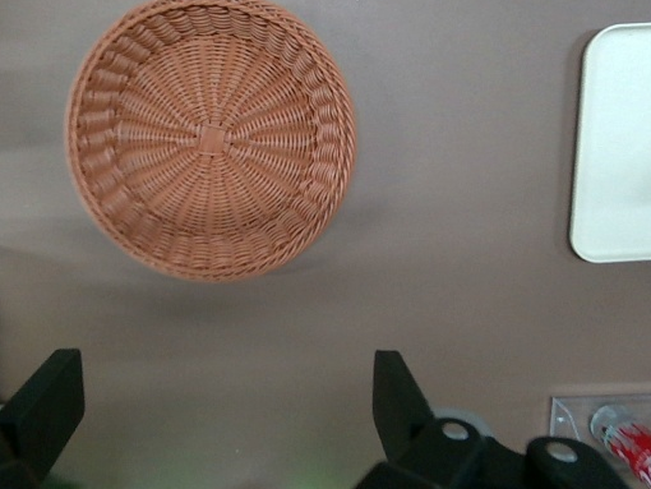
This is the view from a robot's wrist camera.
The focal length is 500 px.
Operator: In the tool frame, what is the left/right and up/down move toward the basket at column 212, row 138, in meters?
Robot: left by 0.048 meters and up by 0.055 meters
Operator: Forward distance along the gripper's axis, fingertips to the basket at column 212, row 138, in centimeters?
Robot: roughly 39.5 centimeters
